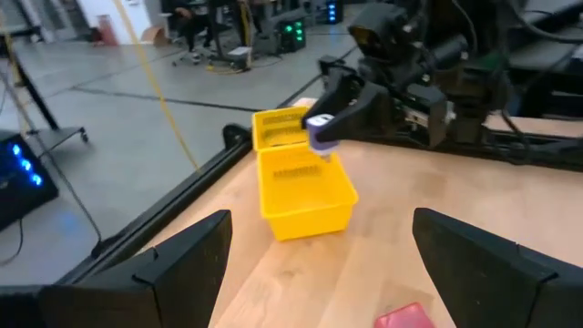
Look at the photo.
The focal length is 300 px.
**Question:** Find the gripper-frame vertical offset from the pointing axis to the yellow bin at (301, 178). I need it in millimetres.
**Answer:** down: 125 mm

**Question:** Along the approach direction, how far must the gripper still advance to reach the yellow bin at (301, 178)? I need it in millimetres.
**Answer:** 347 mm

